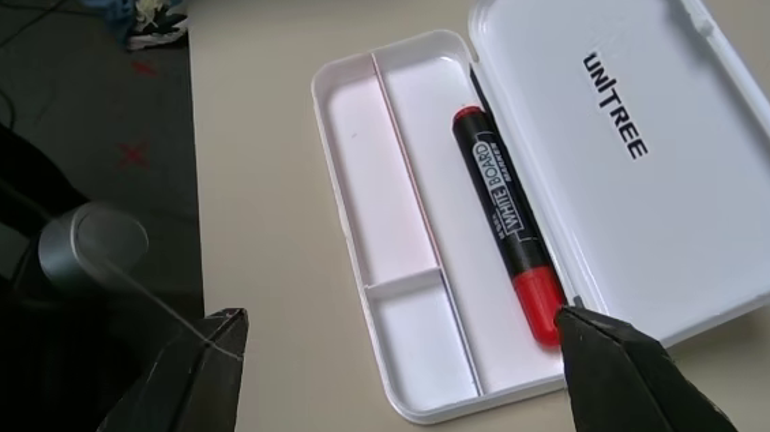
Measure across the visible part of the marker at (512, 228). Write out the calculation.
Physical span ≈ 1.5 cm
Edge pixels: (495, 235), (528, 222)
Span in pixels = √((528 - 495)² + (235 - 222)²) = 35 px
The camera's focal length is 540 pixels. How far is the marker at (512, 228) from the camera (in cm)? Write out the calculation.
Depth = focal length × physical span / span in pixels = 540 × 1.5 / 35 = 23.1 cm
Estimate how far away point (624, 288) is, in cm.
20.9
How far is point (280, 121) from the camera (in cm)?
30.4
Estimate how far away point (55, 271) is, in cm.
42.2
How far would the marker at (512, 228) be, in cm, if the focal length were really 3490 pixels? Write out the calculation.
Depth = focal length × physical span / span in pixels = 3490 × 1.5 / 35 = 149.6 cm
